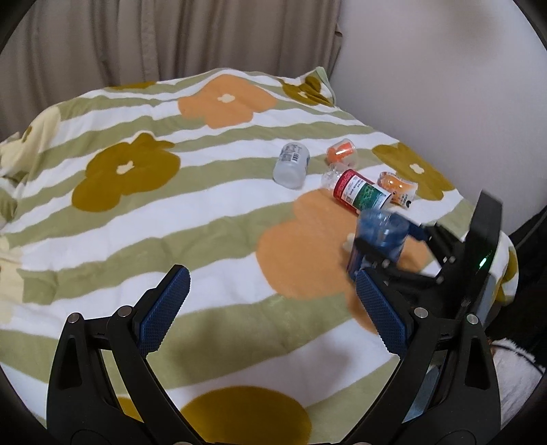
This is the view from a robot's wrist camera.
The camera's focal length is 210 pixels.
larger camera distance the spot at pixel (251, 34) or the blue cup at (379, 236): The spot at pixel (251, 34).
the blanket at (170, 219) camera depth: 32 cm.
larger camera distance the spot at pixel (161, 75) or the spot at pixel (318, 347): The spot at pixel (161, 75).
